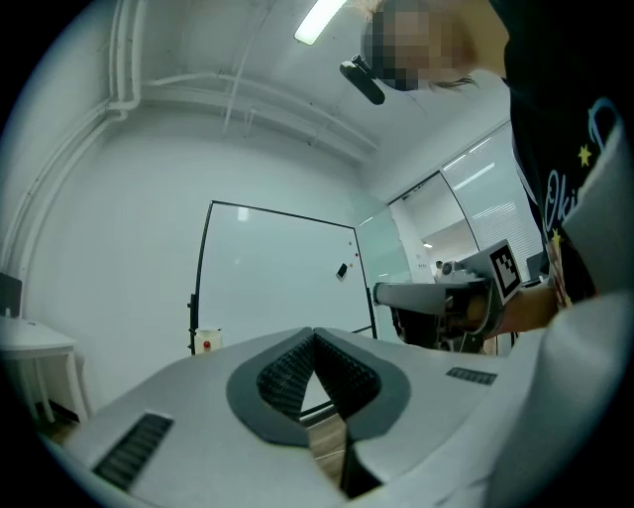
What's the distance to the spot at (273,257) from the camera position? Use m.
0.857m
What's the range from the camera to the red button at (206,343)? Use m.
0.469m
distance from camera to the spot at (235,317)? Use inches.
25.4in
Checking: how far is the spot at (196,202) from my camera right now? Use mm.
970mm
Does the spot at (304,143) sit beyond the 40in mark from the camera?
yes
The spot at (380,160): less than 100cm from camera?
no
